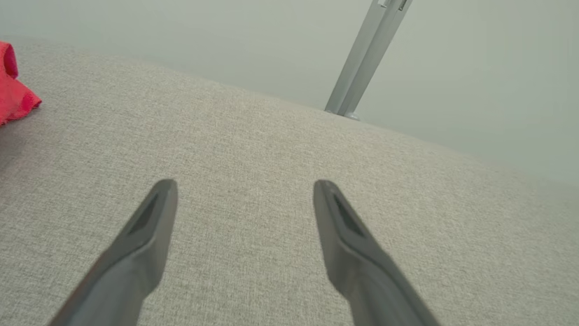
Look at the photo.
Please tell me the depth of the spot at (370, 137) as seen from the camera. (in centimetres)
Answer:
approx. 39.6 cm
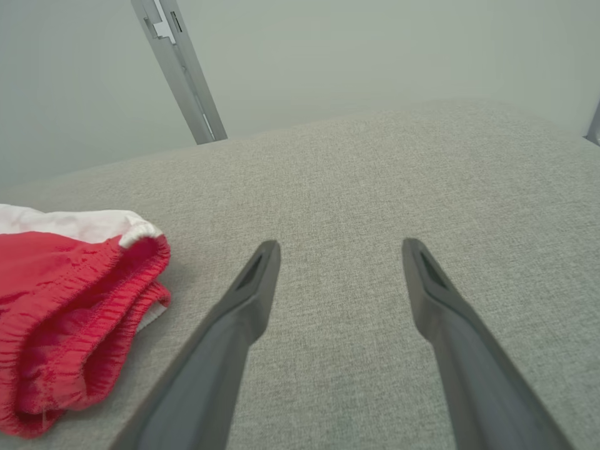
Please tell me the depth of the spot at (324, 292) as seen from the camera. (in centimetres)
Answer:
approx. 18.3 cm
